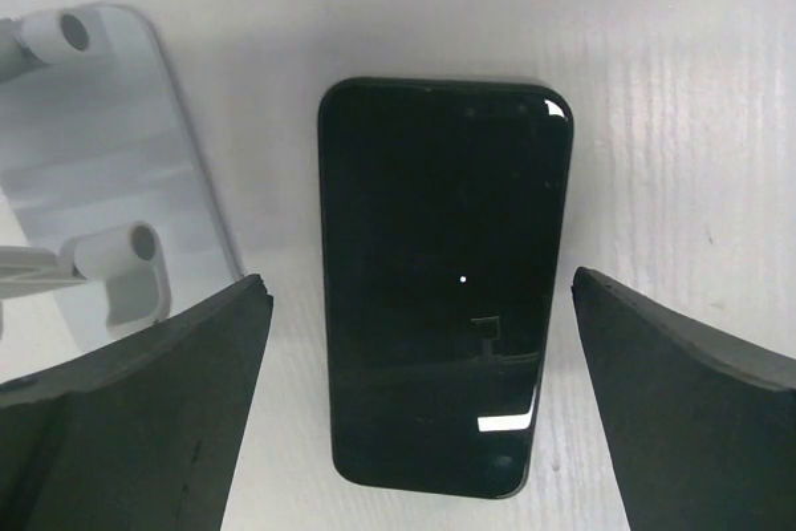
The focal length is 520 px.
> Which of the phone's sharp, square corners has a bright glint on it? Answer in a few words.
Top right, but the corners are rounded.
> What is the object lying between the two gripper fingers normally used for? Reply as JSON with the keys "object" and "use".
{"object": "phone", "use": "making calls, sending messages and using apps"}
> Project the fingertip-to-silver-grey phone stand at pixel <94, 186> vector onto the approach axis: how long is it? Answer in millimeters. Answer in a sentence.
Along where the gripper points, the separation between its tips and the silver-grey phone stand at pixel <94, 186> is 33 millimetres.
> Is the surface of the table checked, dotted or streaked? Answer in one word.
Streaked
